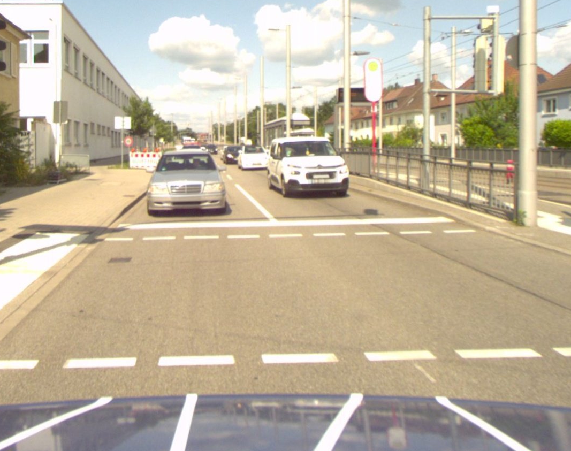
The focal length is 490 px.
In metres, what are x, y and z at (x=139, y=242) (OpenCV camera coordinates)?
(-2.57, 0.30, 8.29)

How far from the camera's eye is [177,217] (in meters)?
11.0

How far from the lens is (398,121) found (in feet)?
226

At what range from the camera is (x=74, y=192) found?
1488cm

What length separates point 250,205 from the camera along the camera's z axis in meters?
12.9

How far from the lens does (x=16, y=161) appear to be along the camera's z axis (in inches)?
595

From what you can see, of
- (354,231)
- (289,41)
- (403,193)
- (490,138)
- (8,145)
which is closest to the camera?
(354,231)

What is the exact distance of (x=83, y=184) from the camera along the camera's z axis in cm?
1813

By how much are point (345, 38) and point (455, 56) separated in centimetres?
1616

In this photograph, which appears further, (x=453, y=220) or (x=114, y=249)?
(x=453, y=220)

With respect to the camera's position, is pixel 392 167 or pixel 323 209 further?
pixel 392 167

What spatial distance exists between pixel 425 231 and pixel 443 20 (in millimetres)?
5766

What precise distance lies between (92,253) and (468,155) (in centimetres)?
2887

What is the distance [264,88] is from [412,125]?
108ft

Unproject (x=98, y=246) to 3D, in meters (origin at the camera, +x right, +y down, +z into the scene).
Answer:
(-3.17, 0.37, 7.88)

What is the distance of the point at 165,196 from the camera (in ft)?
33.1

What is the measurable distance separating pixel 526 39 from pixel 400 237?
3.75 m

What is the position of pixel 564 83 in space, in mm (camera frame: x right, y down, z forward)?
(23129, -12361, 45499)

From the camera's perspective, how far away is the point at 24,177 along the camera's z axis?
15343mm

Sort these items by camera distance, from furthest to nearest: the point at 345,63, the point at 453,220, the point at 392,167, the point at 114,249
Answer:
1. the point at 345,63
2. the point at 392,167
3. the point at 453,220
4. the point at 114,249

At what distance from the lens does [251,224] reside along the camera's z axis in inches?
392

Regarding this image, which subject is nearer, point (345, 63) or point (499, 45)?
point (499, 45)

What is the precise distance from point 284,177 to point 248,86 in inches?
1594
